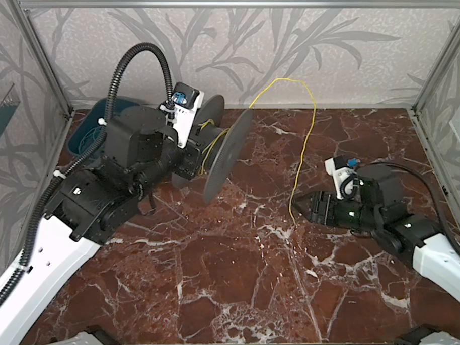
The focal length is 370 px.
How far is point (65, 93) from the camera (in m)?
1.22
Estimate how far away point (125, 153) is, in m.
0.44
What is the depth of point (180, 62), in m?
1.14
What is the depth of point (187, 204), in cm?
100.7
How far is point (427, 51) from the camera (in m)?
1.12
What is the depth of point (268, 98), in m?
1.26
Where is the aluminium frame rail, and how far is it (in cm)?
(27, 2), 95.9 cm
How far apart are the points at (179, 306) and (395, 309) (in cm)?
48.9
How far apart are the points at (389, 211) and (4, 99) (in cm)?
76.3
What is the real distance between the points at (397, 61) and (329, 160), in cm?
56.7
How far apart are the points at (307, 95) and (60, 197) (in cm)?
96.5
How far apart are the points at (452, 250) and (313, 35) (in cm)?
71.7
